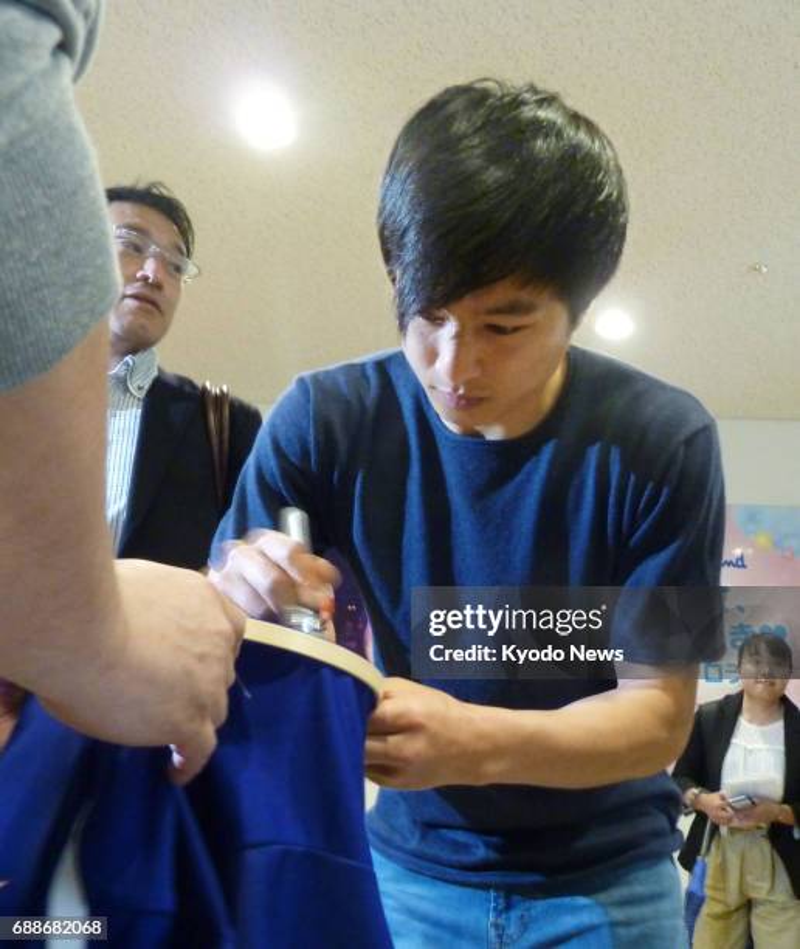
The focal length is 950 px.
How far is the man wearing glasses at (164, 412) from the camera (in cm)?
95.5
